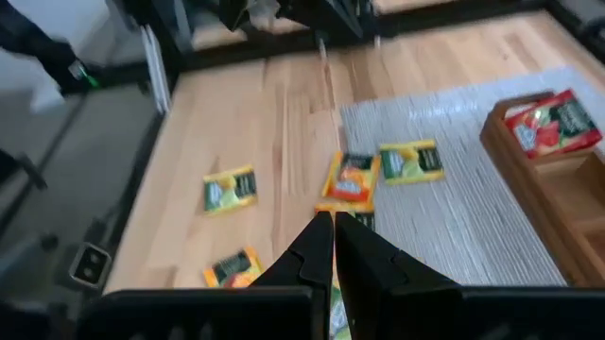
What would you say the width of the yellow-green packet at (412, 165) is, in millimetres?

About 75 millimetres across.

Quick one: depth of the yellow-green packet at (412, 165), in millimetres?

It's about 405 millimetres away.

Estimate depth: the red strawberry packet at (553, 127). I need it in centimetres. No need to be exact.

About 34 centimetres.

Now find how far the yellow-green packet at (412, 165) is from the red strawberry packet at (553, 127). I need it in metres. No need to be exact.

roughly 0.16 metres

